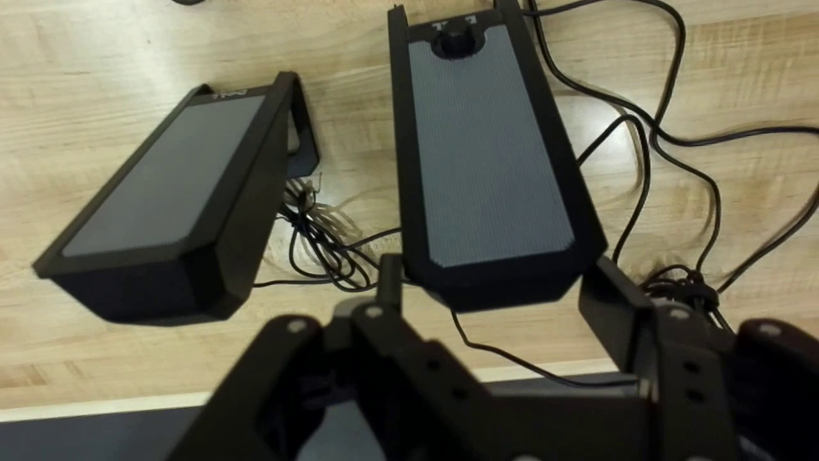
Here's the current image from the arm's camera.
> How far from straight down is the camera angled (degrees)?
31
